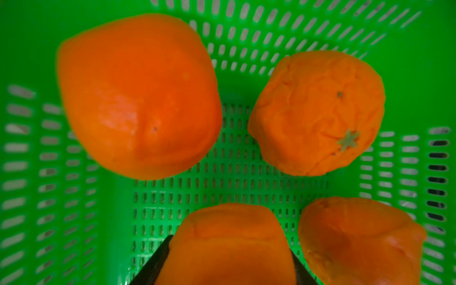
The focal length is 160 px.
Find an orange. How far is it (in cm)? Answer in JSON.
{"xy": [136, 73], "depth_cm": 5.8}
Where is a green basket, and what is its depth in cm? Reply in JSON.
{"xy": [86, 222], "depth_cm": 10.1}
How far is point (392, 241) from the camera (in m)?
0.082
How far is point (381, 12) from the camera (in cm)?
7.6
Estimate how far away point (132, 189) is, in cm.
12.2
